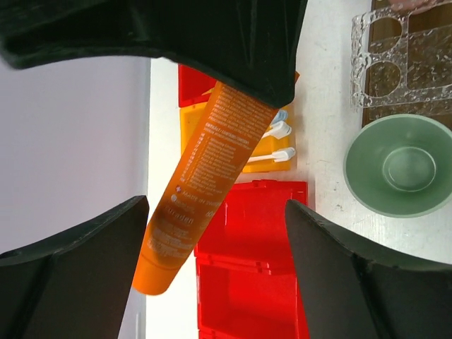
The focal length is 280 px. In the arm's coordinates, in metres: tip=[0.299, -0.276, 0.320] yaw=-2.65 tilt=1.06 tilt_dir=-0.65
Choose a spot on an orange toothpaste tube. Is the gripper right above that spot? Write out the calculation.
Orange toothpaste tube: pixel (234, 121)
Spot straight below the gripper: (215, 204)
Error right in the image ≈ 0.018 m
Error up in the image ≈ 0.042 m
Image right, in the arm's axes = (cos(yaw), sin(yaw)) = (cos(-2.65), sin(-2.65)) = (-0.882, -0.472)
Image up, in the arm's axes = (-sin(yaw), cos(yaw)) = (0.472, -0.882)
Move = error right · image right + error up · image up = 0.018 · (-0.882, -0.472) + 0.042 · (0.472, -0.882) = (0.004, -0.046) m
New position = tip + move = (0.299, -0.276) + (0.004, -0.046) = (0.303, -0.322) m
Distance to move = √(0.004² + (-0.046)²) = 0.046 m
Lined up (within 0.02 m)? 0.046 ≥ 0.02, so no
